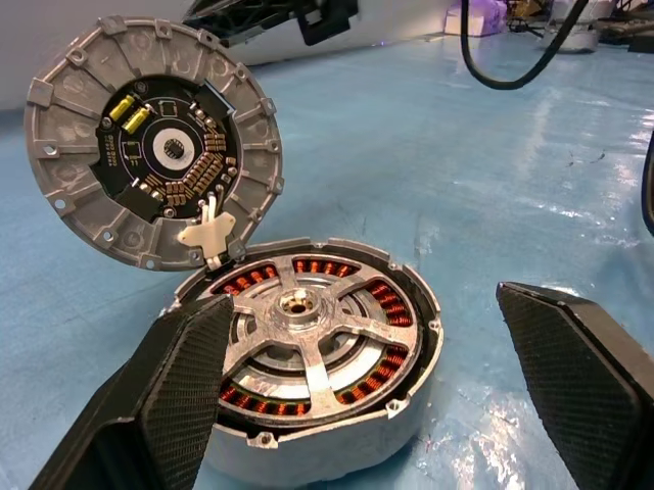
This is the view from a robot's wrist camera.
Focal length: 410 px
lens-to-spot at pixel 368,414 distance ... 103 mm
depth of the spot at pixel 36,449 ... 130 mm
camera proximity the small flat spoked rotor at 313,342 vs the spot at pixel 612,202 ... the small flat spoked rotor at 313,342
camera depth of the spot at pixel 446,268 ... 208 mm
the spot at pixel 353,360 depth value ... 126 mm
